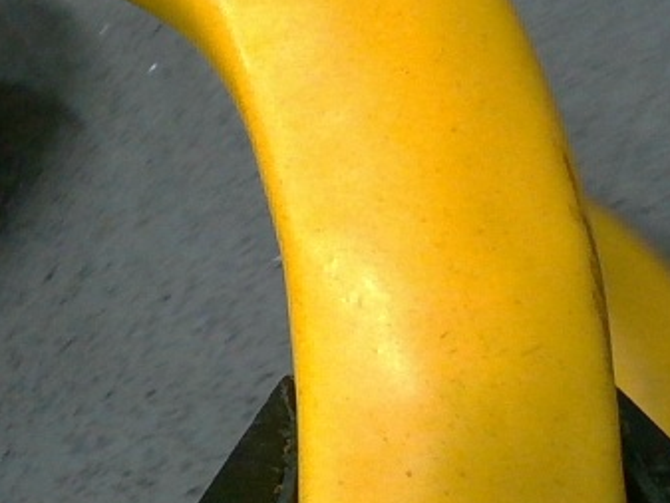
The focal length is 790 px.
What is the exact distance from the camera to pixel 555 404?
7.0cm

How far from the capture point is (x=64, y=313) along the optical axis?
0.295 metres

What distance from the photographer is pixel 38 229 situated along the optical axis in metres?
0.322

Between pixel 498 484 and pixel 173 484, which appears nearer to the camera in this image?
pixel 498 484

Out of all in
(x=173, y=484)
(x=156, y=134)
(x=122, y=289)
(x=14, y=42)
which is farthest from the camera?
(x=14, y=42)

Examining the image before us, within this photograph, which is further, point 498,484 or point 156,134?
point 156,134

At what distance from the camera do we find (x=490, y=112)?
0.075 metres

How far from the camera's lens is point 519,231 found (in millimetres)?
72

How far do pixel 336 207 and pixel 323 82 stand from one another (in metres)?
0.012

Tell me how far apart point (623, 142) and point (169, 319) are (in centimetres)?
17.3

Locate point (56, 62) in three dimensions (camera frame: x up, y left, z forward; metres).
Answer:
(0.092, 0.135, 0.381)

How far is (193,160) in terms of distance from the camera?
0.323 m

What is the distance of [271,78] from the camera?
7.9 cm

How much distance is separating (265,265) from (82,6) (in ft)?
0.666

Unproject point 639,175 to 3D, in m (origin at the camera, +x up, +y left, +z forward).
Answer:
(0.026, -0.105, 0.270)

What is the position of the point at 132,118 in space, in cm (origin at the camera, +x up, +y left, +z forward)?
(5.9, 8.9, 34.6)

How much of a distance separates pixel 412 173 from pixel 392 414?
0.071 feet

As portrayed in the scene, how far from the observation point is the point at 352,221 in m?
0.074

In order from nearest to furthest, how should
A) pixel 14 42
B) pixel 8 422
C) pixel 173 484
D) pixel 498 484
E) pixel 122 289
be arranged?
pixel 498 484 < pixel 173 484 < pixel 8 422 < pixel 122 289 < pixel 14 42

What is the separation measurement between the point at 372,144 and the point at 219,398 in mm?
200

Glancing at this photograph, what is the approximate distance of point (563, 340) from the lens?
7.1 cm

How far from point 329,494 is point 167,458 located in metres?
0.194

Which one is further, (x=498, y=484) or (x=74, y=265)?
(x=74, y=265)
